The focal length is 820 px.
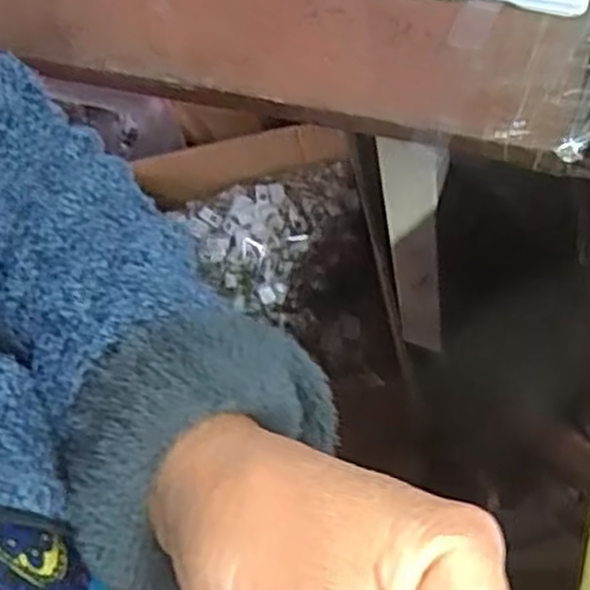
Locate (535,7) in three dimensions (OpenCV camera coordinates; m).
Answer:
(0.128, -0.153, 0.418)

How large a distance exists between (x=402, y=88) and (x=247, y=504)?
265mm

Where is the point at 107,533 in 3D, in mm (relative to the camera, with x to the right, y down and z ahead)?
(-50, 66, 238)

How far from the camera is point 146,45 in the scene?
0.465m

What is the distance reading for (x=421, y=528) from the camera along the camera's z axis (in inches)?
8.10

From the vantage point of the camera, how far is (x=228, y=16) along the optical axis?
46.3cm

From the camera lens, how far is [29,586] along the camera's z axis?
9.87 inches

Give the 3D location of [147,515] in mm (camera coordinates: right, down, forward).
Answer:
(-40, 63, 243)

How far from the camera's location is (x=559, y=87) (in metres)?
0.391

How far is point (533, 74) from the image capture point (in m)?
0.398

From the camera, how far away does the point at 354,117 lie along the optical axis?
1.367 feet

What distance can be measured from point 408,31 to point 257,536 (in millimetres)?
304

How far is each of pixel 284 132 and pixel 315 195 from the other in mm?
80

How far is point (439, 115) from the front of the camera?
0.398 metres

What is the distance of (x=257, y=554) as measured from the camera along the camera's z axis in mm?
205
